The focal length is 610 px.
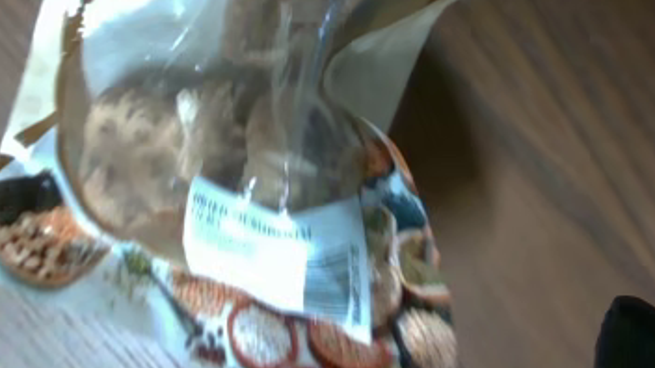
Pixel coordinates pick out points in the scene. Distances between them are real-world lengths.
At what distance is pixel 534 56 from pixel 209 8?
9.0 centimetres

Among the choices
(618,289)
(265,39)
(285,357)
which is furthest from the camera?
(618,289)

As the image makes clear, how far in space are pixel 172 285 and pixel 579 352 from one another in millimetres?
127

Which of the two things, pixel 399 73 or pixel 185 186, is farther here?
pixel 399 73

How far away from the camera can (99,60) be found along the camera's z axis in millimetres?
165

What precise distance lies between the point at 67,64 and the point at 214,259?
0.075 metres

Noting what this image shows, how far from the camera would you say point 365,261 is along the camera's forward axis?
14.8 cm

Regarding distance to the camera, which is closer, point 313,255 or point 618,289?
point 313,255

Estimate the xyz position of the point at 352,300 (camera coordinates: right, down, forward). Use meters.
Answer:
(0.005, 0.028, 0.151)

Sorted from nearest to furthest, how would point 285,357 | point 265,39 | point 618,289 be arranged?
point 265,39 → point 285,357 → point 618,289

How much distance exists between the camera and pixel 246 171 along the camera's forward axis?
13.7cm

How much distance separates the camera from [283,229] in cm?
13.9

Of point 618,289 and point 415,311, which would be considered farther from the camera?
point 618,289

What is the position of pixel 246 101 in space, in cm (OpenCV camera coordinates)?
(-1.9, -2.0, 14.1)

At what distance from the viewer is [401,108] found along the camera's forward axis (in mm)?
181

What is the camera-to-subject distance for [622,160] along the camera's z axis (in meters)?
0.183

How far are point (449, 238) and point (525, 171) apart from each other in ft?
0.098

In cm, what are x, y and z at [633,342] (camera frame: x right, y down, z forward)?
(4.1, 2.2, 9.3)

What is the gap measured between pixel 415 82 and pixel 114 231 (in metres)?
0.096

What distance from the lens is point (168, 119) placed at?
0.499 feet

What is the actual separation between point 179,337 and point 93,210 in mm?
43

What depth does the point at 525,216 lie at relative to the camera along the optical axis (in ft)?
0.624

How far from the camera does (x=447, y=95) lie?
0.179m
